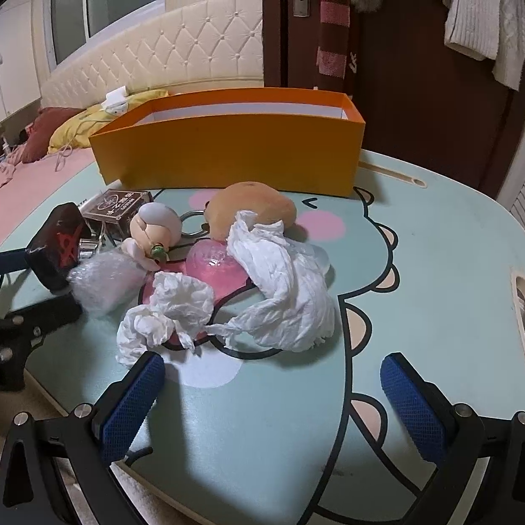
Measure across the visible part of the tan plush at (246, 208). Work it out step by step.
Real size ≈ 5.2 cm
Opposite edges: (205, 217), (291, 200)
Apparent size = √((291 - 205)² + (217 - 200)²) = 88 px
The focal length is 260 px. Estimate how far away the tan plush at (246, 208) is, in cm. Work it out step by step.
Distance = focal length · real size / apparent size = 260 · 5.2 / 88 = 15.4 cm
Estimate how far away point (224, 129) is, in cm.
15.8
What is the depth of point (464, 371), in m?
0.103
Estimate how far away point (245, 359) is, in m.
0.114
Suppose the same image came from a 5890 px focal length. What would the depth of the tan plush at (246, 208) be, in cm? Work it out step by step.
Distance = focal length · real size / apparent size = 5890 · 5.2 / 88 = 348.0 cm
